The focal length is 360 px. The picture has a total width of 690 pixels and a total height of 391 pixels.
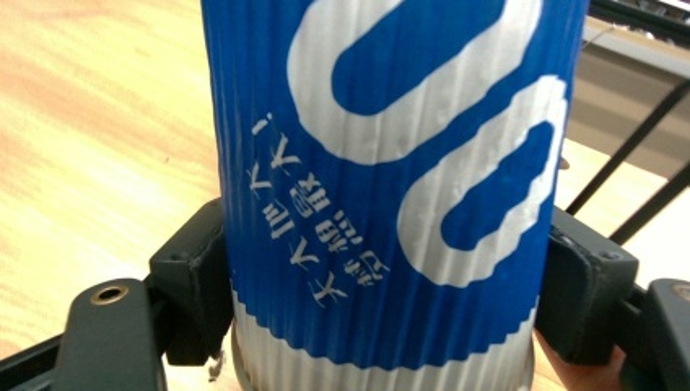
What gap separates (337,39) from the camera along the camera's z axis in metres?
0.038

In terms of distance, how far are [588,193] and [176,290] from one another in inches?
9.50

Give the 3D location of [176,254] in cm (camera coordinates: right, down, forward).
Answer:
(-3.2, 1.1, 6.7)

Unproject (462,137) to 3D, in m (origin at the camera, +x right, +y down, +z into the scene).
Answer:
(0.014, -0.007, 0.042)

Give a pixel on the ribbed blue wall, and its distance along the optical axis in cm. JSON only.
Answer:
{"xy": [383, 188], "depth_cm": 4.3}

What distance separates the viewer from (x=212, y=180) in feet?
0.687

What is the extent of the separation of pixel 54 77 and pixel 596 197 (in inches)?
17.92

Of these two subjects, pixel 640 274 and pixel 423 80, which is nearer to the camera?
pixel 423 80

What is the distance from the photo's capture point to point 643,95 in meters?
1.216

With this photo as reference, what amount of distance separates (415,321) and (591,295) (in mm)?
38

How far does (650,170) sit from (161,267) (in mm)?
1727

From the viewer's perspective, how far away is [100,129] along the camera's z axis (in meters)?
0.218

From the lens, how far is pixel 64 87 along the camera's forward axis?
0.793 ft

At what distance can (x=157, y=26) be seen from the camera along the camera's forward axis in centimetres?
36.6

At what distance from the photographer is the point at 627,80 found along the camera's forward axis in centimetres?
121.4

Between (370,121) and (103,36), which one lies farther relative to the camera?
(103,36)

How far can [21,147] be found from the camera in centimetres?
18.9
